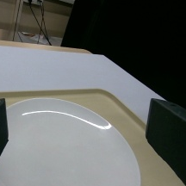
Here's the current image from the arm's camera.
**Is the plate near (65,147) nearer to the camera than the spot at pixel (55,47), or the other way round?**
plate near (65,147)

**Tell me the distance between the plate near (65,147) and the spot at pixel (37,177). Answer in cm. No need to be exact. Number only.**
6

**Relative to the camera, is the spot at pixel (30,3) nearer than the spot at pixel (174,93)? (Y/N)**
N

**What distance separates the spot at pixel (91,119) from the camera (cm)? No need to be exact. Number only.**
33

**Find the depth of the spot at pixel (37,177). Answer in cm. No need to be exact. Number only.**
20

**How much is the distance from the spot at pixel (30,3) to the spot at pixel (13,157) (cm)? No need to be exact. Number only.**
151

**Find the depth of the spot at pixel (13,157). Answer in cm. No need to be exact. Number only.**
21

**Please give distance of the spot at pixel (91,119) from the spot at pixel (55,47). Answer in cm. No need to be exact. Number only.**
42

